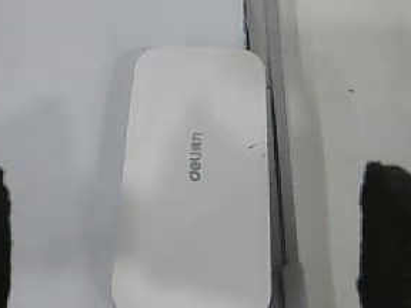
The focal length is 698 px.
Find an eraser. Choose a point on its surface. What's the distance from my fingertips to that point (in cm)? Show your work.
Where the fingertips would meet: at (182, 212), depth ≈ 12.1 cm
Eraser: at (193, 191), depth ≈ 28.1 cm
Forward = object depth - fingertip depth = 28.1 - 12.1 = 16.0 cm
Right of the fingertips ≈ 0.3 cm
Down from the fingertips ≈ 2.5 cm
Distance = sqrt(forward^2 + right^2 + down^2) = sqrt(16.0^2 + 0.3^2 + 2.5^2) = 16.2 cm
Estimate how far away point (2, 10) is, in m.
0.377
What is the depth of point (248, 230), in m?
0.274
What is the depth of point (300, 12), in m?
0.386
